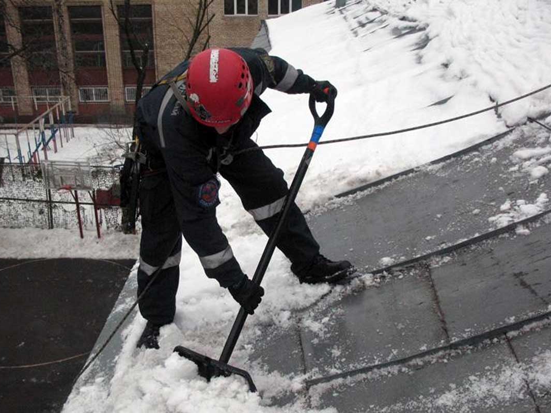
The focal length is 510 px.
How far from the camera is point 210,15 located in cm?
2421

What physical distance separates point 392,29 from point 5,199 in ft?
27.2

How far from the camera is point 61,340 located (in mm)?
7500

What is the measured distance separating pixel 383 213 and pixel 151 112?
1761mm

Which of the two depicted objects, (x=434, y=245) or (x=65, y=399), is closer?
(x=434, y=245)

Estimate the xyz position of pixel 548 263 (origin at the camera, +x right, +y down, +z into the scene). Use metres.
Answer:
(1.37, 0.28, 2.58)

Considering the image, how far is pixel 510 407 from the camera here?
2033 millimetres

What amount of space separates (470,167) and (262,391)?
2114mm

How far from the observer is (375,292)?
2.93 metres

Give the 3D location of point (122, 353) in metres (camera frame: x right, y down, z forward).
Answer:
(-0.92, 0.88, 3.06)

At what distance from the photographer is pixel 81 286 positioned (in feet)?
29.4

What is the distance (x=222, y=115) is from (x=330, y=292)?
129 cm

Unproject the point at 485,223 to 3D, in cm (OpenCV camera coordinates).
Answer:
(122, 10, 300)

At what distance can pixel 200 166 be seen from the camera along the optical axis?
8.11 ft

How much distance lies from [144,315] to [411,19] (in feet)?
20.6

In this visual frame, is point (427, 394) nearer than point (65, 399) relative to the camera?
Yes

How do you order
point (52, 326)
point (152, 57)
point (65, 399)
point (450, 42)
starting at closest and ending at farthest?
1. point (450, 42)
2. point (65, 399)
3. point (52, 326)
4. point (152, 57)

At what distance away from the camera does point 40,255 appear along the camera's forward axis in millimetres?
10020

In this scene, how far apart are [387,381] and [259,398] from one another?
1.97 feet

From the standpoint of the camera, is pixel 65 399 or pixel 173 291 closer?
pixel 173 291

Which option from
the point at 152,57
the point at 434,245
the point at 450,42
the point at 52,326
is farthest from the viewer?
the point at 152,57

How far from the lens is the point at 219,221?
430 centimetres

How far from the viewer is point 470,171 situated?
3509 mm
